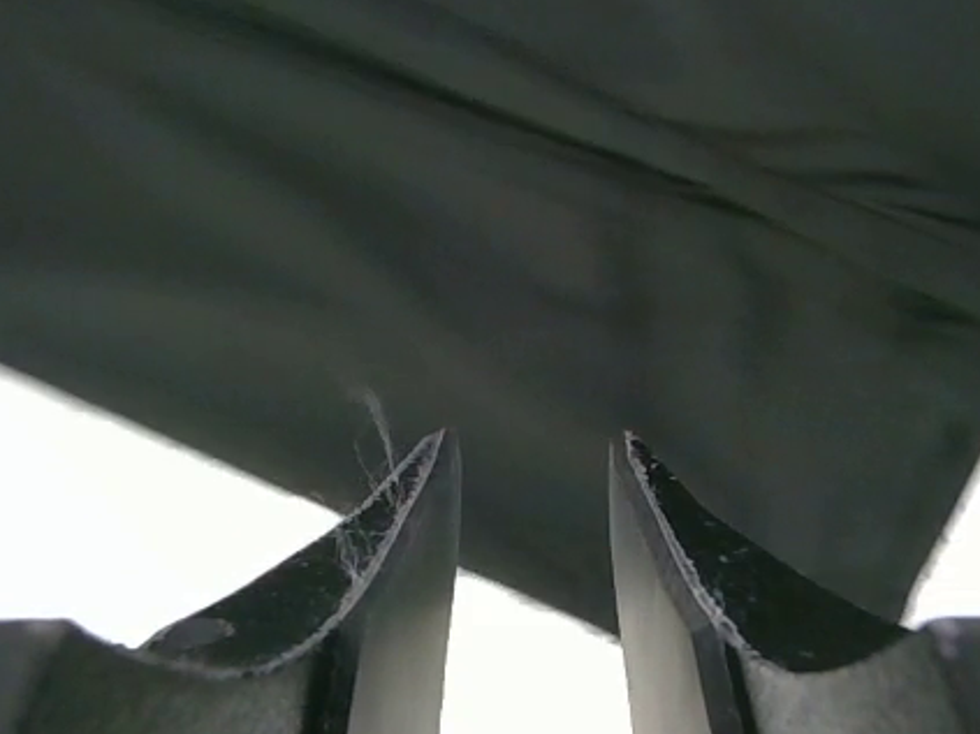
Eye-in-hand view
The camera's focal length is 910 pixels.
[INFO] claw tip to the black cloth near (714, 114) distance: 0.10m
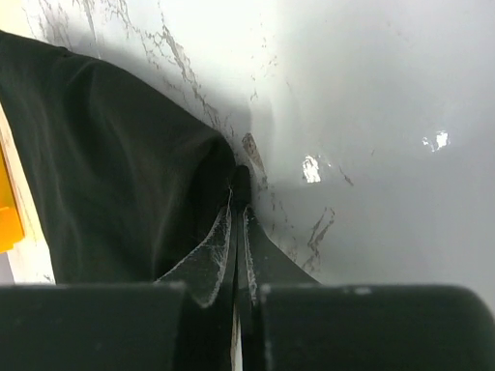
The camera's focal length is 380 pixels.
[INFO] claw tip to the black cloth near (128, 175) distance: 0.08m
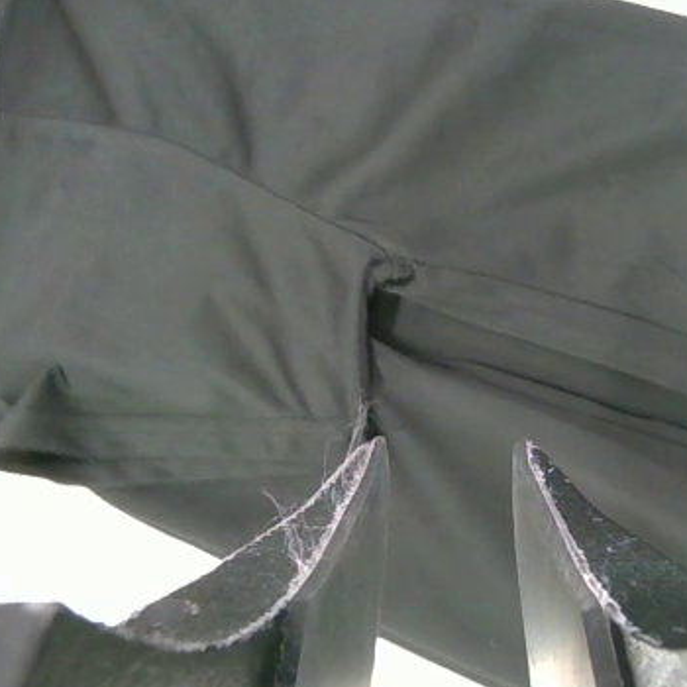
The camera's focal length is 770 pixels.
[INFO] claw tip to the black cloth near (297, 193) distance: 0.16m
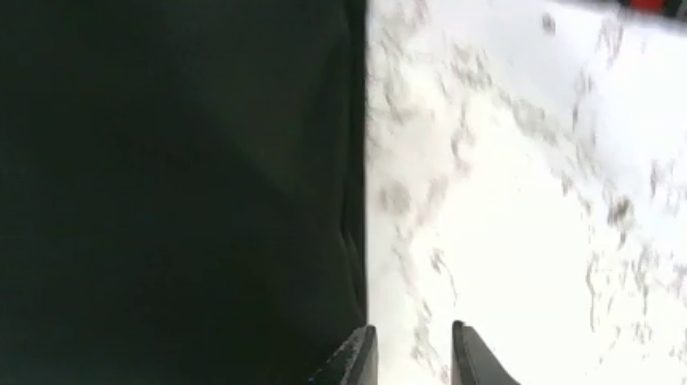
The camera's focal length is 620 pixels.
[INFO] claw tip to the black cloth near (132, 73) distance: 0.16m
